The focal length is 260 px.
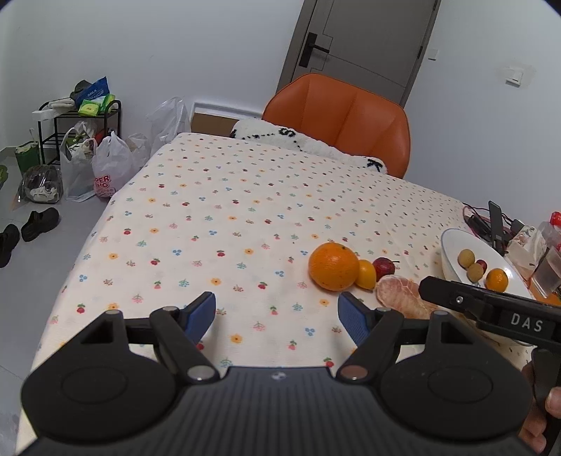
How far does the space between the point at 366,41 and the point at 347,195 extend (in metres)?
1.542

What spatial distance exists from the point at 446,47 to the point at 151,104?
1958 millimetres

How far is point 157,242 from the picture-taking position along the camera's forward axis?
21.0 centimetres

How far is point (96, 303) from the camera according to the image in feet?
0.480

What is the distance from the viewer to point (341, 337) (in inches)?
7.29

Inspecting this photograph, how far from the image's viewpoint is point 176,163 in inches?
12.82

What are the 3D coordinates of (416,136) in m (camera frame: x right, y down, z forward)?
(0.897, -0.630, 1.438)

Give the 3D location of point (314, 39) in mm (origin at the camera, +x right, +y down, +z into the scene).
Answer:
(219, -1191, 1256)

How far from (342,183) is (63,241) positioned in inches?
52.28

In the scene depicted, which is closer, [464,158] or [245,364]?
[245,364]

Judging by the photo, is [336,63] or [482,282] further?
[336,63]

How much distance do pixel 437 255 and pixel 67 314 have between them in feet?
1.379

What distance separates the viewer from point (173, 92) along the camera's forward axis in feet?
4.554

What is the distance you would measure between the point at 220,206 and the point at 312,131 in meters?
0.637

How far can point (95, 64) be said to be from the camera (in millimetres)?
1124

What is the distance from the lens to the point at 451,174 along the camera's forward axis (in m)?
1.149

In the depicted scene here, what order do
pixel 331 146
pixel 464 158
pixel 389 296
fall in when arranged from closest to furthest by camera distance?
pixel 389 296 → pixel 331 146 → pixel 464 158

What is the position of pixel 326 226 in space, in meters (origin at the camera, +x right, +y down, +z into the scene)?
(0.057, -0.009, 0.302)

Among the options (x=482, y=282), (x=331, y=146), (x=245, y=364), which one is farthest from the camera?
(x=331, y=146)

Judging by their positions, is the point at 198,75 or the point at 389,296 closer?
the point at 389,296

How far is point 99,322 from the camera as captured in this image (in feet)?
0.251

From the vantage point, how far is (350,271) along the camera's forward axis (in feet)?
0.682

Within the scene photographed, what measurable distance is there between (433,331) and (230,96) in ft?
5.574
